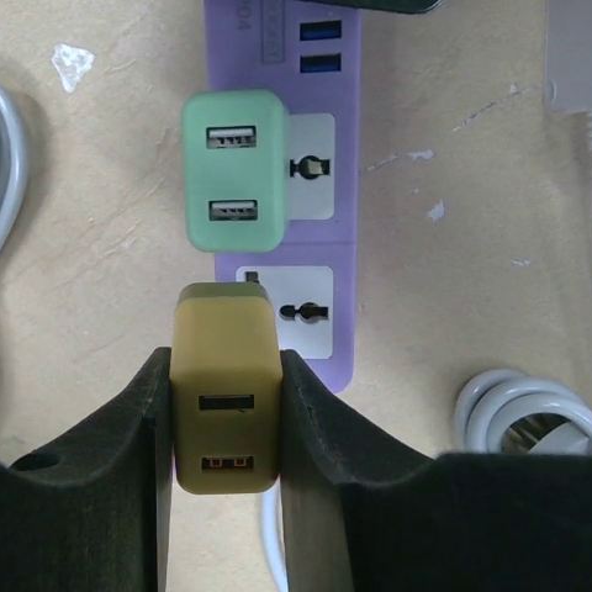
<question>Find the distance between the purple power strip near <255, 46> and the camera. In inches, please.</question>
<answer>Around 6.6 inches.</answer>
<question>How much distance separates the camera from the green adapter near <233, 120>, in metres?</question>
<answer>Around 0.132 metres.</answer>
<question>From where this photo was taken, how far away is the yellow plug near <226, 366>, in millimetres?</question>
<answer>Around 116 millimetres.</answer>
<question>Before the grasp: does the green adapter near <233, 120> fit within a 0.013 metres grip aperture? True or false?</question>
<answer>False.</answer>
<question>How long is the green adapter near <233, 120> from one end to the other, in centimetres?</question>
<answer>Around 4.0 centimetres.</answer>
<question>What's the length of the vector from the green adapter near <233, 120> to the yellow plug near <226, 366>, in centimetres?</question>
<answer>Around 6.1 centimetres.</answer>
